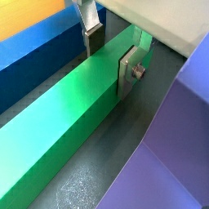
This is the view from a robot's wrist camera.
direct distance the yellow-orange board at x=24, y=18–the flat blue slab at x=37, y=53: 3.3 inches
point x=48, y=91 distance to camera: 4.7 inches
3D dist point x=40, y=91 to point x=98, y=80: 3.2 inches
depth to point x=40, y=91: 6.3 inches
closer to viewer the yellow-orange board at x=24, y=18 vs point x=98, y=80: point x=98, y=80
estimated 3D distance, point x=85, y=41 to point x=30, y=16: 4.6 inches
